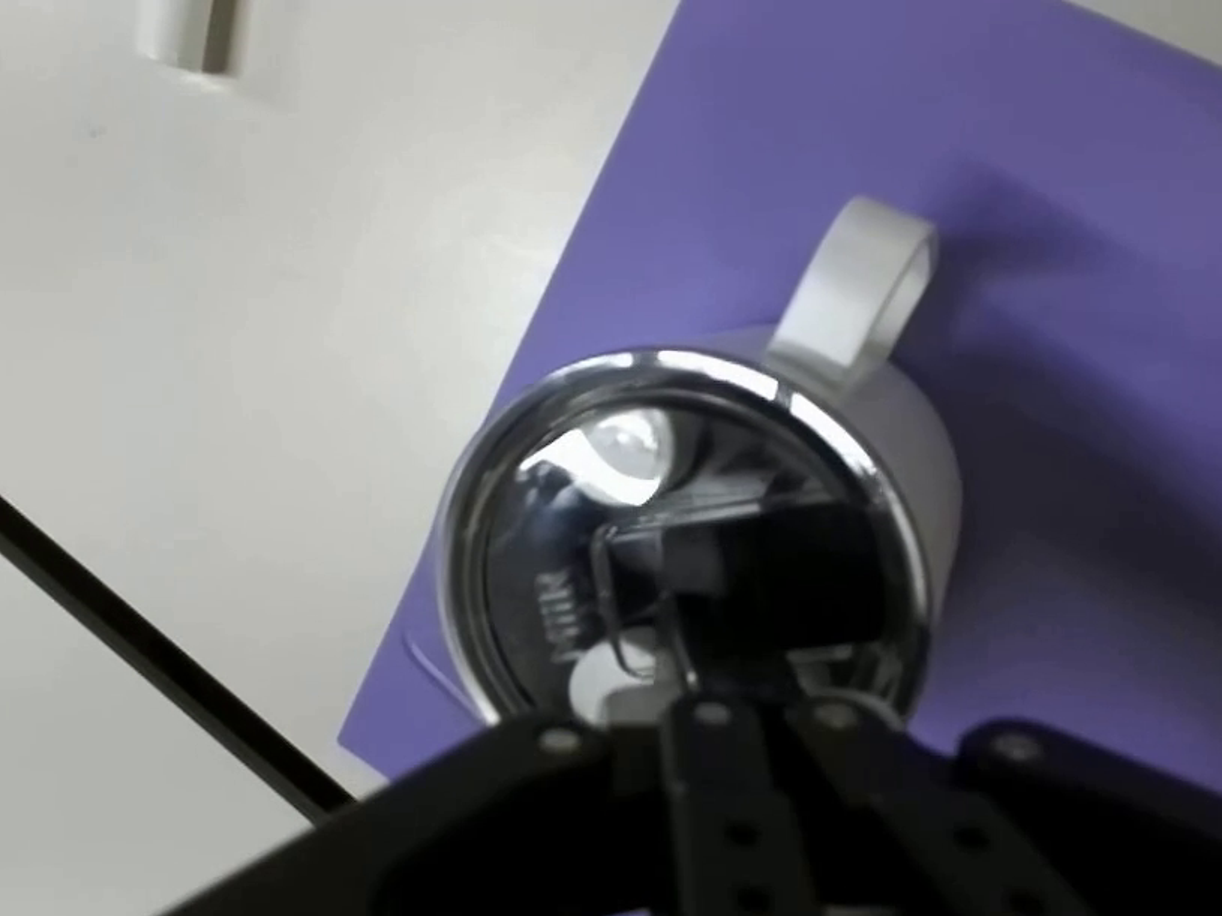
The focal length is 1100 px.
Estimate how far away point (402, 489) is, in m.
0.33
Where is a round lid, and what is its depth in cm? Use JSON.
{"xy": [679, 534], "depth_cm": 18.9}
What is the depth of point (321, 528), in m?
0.34
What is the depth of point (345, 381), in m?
0.33
